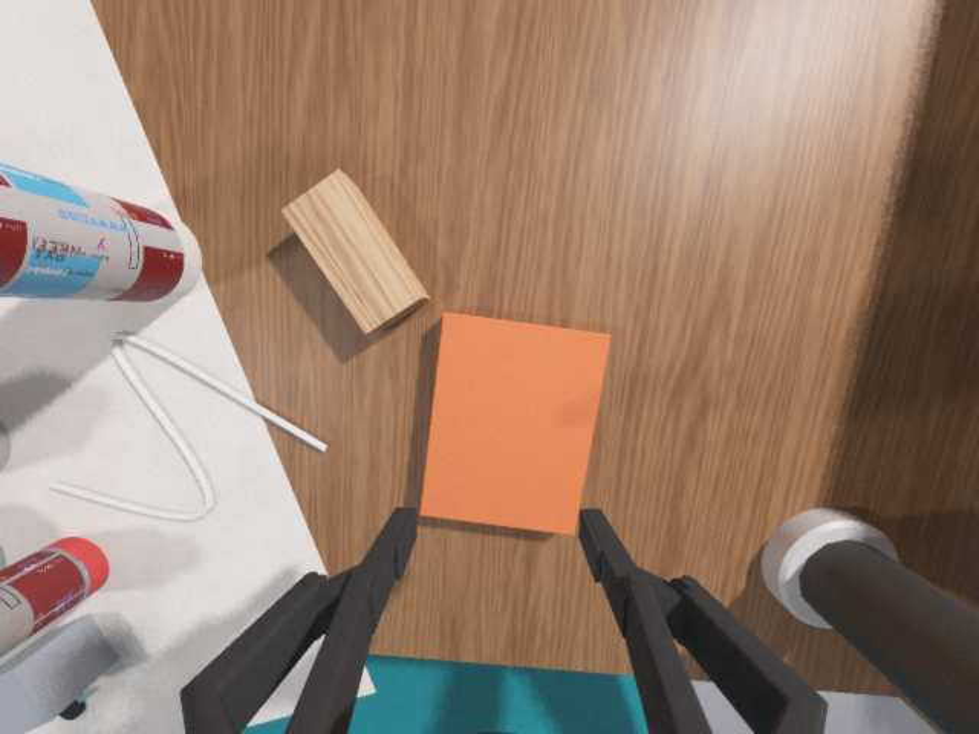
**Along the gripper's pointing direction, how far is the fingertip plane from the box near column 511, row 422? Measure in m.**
0.103 m

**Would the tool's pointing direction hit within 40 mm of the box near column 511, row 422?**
yes

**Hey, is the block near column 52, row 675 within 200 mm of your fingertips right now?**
no

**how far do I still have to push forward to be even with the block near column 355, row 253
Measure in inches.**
3.7 in

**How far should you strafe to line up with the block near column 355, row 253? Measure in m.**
left: 0.091 m

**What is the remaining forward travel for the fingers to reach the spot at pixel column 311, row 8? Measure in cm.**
12.4 cm

